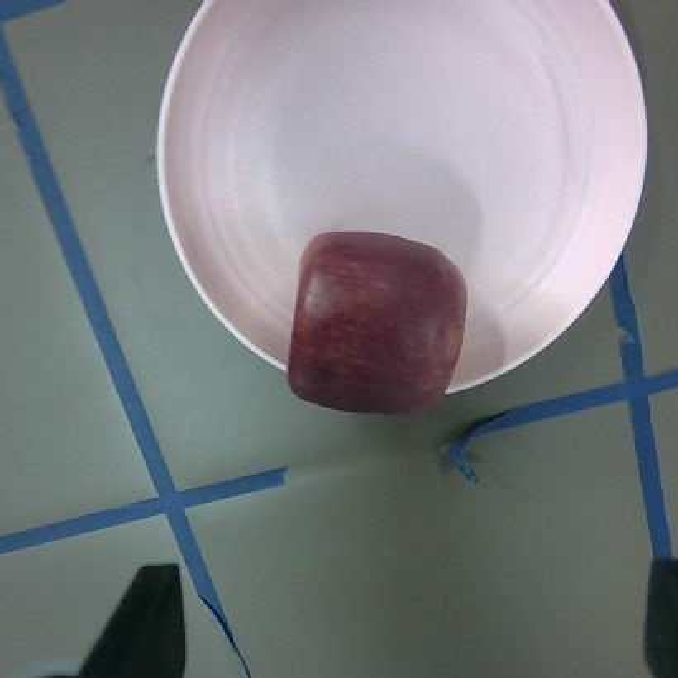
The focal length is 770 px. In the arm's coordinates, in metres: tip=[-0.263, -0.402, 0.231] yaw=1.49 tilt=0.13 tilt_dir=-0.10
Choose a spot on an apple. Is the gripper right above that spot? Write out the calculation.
Apple: at (379, 321)
Spot straight below the gripper: (395, 369)
Offset right in the image ≈ -0.007 m
Offset up in the image ≈ 0.019 m
Image right, in the arm's axes = (cos(yaw), sin(yaw)) = (cos(1.49), sin(1.49)) = (0.081, 0.997)
Image up, in the arm's axes = (-sin(yaw), cos(yaw)) = (-0.997, 0.081)
Move = offset right × image right + offset up × image up = -0.007 × (0.081, 0.997) + 0.019 × (-0.997, 0.081) = (-0.020, -0.005) m
Goal = tip + move = (-0.263, -0.402) + (-0.020, -0.005) = (-0.283, -0.407) m
Length of the move = √((-0.020)² + (-0.005)²) = 0.021 m
Lined up (within 0.02 m)? 0.021 ≥ 0.02, so no
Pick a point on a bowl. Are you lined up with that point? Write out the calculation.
Bowl: at (473, 131)
Spot straight below the gripper: (395, 369)
Offset right in the image ≈ 0.035 m
Offset up in the image ≈ 0.085 m
Image right, in the arm's axes = (cos(yaw), sin(yaw)) = (cos(1.49), sin(1.49)) = (0.081, 0.997)
Image up, in the arm's axes = (-sin(yaw), cos(yaw)) = (-0.997, 0.081)
Move = offset right × image right + offset up × image up = 0.035 × (0.081, 0.997) + 0.085 × (-0.997, 0.081) = (-0.082, 0.042) m
Goal = tip + move = (-0.263, -0.402) + (-0.082, 0.042) = (-0.345, -0.360) m
Length of the move = √((-0.082)² + 0.042²) = 0.092 m
Lined up (within 0.02 m)? 0.092 ≥ 0.02, so no
